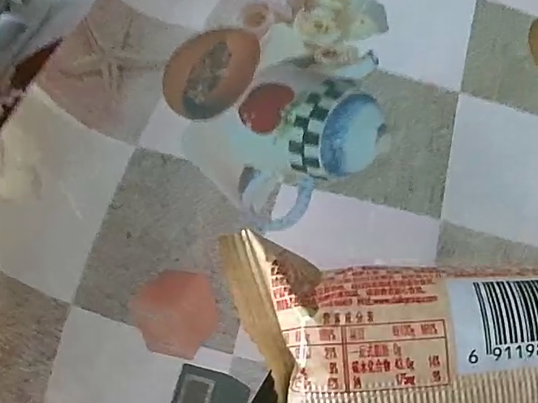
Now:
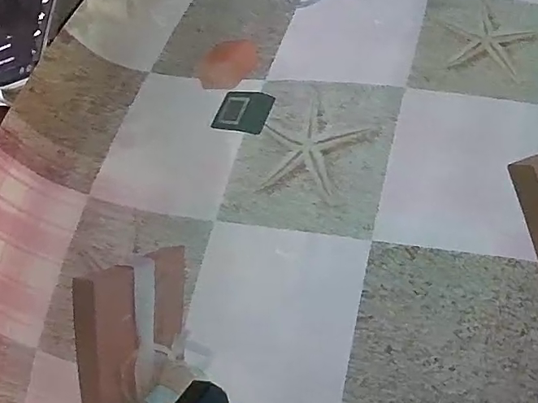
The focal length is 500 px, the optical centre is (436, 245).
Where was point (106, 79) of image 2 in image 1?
[14, 310]
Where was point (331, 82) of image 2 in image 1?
hidden
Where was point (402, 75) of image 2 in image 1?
hidden
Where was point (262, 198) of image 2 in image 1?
out of view
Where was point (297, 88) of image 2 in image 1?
hidden
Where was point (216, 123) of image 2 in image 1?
out of view
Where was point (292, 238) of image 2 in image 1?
out of view
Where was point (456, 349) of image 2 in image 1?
out of view
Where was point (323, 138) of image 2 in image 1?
out of view
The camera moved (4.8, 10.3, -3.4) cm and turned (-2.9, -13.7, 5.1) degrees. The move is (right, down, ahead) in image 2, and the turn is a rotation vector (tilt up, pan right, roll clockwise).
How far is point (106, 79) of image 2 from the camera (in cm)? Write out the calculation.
Match in image 1: (14, 310)
Lens distortion: too large to triangulate
Depth ≈ 18.5 cm
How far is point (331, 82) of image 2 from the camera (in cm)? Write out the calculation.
Match in image 1: hidden, so can't triangulate
Depth ≈ 19.5 cm
